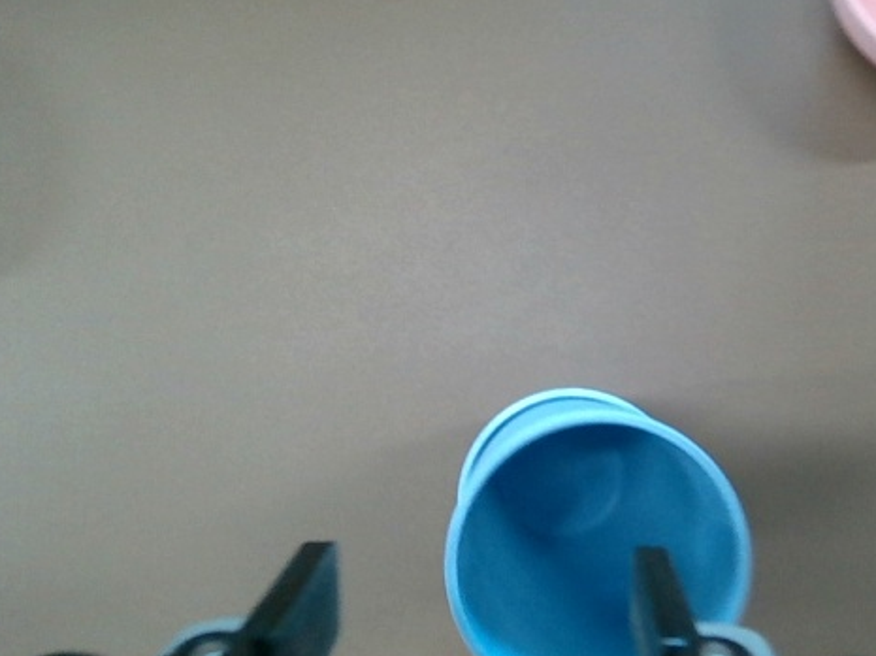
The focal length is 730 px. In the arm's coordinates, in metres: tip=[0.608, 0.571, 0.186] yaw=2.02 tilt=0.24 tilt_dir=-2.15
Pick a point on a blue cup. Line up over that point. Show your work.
Blue cup: pixel (577, 481)
Spot straight below the gripper: (560, 477)
Error right in the picture ~ 0.008 m
Error up in the picture ~ -0.003 m
Picture right, in the arm's axes = (cos(yaw), sin(yaw)) = (cos(2.02), sin(2.02)) = (-0.434, 0.901)
Picture up, in the arm's axes = (-sin(yaw), cos(yaw)) = (-0.901, -0.434)
Move = error right * picture right + error up * picture up = 0.008 * (-0.434, 0.901) + (-0.003) * (-0.901, -0.434) = (-0.001, 0.009) m
Goal = tip + move = (0.608, 0.571) + (-0.001, 0.009) = (0.607, 0.580) m
Length of the move = sqrt((-0.001)**2 + 0.009**2) = 0.009 m
Already lined up (within 0.02 m)? 0.009 < 0.02, so yes
